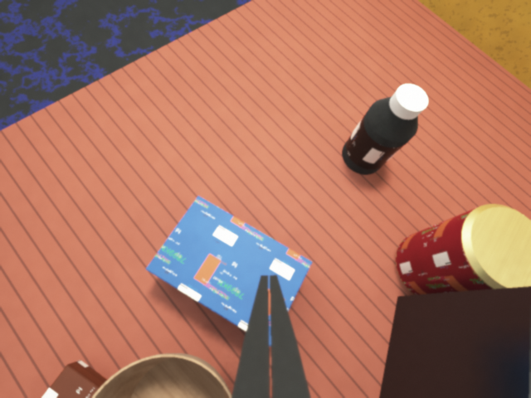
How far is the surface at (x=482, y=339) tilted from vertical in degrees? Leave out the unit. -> 0
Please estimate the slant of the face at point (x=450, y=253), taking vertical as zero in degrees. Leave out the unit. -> 0
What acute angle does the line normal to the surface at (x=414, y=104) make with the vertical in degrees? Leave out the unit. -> 0
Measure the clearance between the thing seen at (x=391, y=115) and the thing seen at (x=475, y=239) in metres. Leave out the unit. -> 0.08
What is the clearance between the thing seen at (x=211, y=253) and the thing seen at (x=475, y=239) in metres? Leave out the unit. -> 0.11
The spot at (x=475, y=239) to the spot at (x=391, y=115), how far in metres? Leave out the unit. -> 0.13
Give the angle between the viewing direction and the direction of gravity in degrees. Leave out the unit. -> 21
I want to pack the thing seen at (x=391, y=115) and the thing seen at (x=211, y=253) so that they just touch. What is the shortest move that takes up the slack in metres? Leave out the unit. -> 0.14
